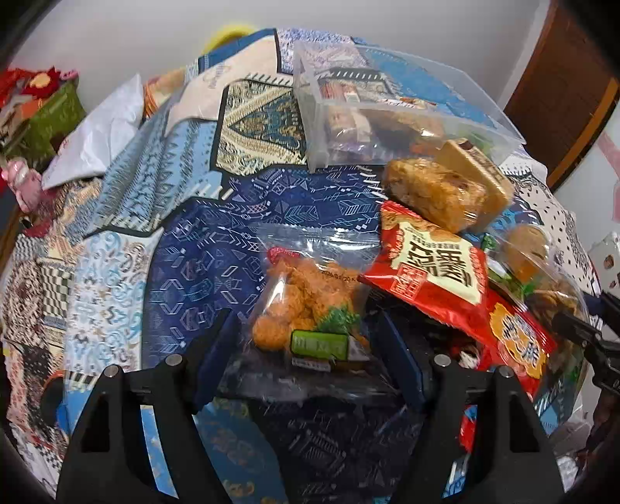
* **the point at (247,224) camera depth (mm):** 178
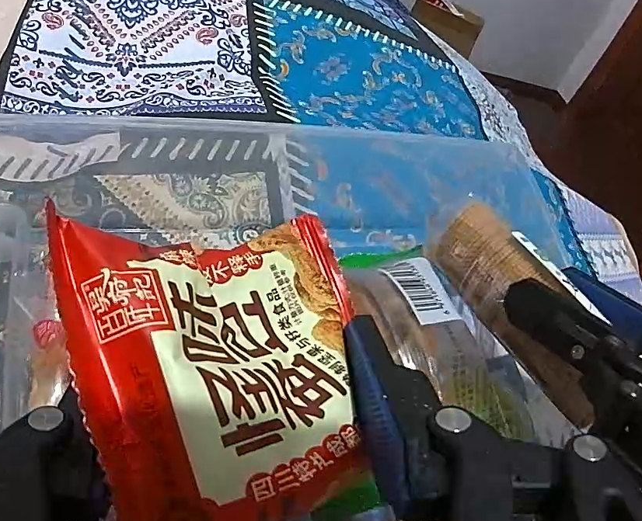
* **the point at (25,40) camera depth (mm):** 227
